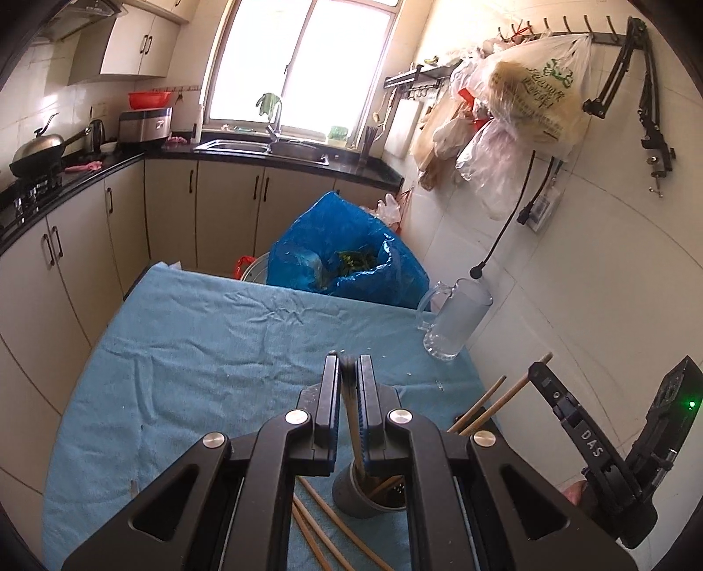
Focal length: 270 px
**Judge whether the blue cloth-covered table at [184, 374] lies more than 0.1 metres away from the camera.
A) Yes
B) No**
A

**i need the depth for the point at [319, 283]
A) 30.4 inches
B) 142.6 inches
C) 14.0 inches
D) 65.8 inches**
A

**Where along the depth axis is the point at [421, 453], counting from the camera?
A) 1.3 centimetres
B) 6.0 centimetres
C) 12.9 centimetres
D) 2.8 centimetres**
B

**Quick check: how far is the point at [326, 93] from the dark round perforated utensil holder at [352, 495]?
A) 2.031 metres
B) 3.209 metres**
A

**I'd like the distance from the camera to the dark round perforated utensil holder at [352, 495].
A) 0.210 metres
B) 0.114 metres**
A

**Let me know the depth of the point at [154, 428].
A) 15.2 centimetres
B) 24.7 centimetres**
B

